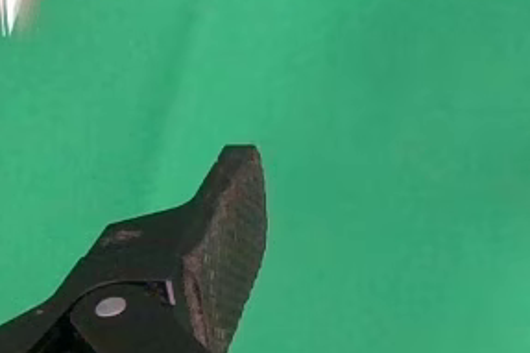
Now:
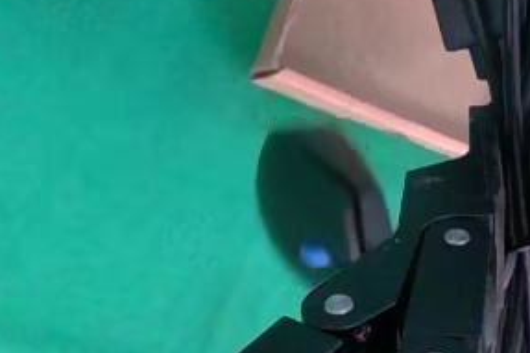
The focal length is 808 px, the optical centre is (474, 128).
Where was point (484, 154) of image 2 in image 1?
on the gripper
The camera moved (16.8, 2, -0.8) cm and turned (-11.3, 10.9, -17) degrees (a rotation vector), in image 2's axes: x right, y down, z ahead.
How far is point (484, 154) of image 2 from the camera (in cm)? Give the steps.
Match in image 1: it moves with the camera, so can't triangulate
Depth by eye ~ 13.9 cm
